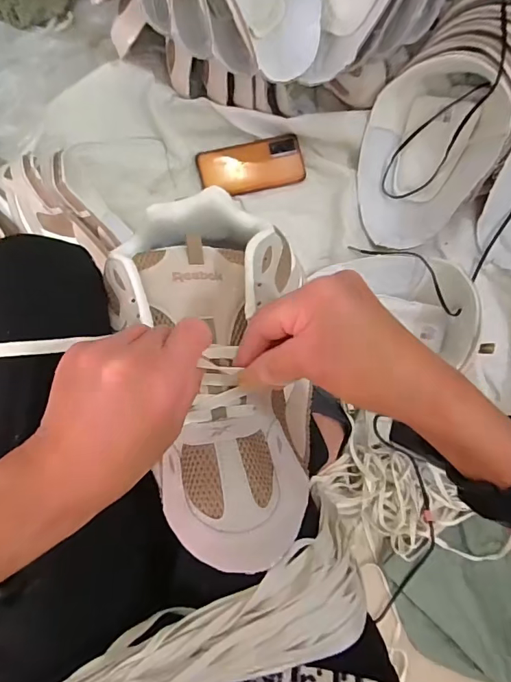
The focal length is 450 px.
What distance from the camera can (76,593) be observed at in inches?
11.66

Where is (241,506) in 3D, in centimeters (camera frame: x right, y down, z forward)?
(-1.0, 10.7, 28.5)

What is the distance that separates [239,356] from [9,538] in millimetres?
149

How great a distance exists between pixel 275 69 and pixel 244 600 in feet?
2.084

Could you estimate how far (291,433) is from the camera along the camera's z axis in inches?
13.31

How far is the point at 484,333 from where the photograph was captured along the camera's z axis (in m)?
0.747

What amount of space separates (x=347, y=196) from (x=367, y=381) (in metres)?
0.563

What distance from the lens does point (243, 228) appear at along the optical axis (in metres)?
0.360

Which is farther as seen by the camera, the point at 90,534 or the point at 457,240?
the point at 457,240

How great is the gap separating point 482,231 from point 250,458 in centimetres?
62.6

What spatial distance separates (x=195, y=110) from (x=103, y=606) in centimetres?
66.2

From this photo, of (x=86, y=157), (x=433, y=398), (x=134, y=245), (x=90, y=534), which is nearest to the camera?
(x=433, y=398)

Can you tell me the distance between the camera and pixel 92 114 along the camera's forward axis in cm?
69.1

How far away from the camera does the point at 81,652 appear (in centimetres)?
28.9

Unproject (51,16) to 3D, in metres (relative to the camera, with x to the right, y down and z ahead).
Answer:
(-0.318, -0.502, 0.689)

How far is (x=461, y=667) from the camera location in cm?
65.5

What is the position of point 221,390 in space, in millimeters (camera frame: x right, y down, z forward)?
(-24, 35, 309)

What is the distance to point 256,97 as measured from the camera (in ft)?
2.244

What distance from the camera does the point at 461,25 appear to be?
642mm

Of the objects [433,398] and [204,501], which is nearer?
[433,398]

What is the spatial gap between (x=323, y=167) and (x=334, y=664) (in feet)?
2.146

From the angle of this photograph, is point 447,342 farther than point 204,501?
Yes

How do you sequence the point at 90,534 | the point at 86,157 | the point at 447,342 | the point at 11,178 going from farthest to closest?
the point at 447,342 → the point at 86,157 → the point at 11,178 → the point at 90,534
